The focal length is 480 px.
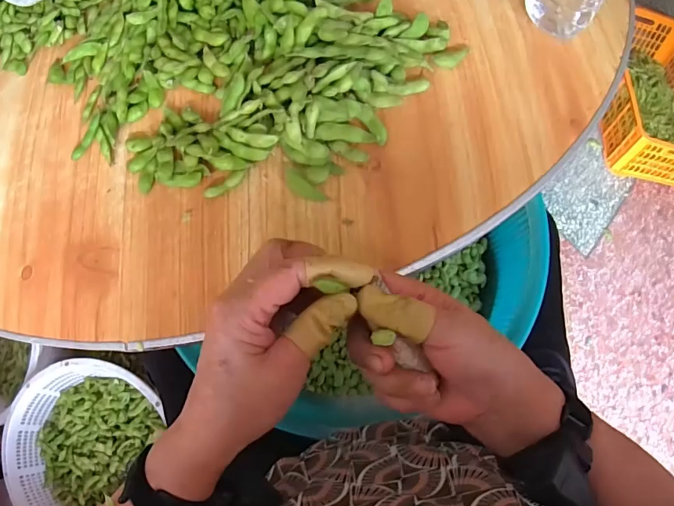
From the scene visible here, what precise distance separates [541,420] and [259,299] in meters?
0.185

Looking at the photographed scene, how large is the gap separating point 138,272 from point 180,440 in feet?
0.512

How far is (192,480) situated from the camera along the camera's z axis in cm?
24.2

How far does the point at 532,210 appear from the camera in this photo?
48.1 centimetres

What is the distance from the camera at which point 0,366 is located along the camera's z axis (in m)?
1.017

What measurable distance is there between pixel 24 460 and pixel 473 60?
1057 mm

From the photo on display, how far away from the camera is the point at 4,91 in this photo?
413 millimetres

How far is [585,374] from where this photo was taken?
3.299 ft

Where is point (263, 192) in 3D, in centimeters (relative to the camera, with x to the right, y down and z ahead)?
(-5.5, -4.6, 36.0)

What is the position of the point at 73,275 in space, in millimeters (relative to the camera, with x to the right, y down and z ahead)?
(-213, 15, 352)

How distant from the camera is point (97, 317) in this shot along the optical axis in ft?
1.121

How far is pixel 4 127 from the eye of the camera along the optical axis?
400 millimetres

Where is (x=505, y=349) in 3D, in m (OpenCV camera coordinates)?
(0.105, 0.055, 0.278)

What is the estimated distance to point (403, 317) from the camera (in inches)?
10.68

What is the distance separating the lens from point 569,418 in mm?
269
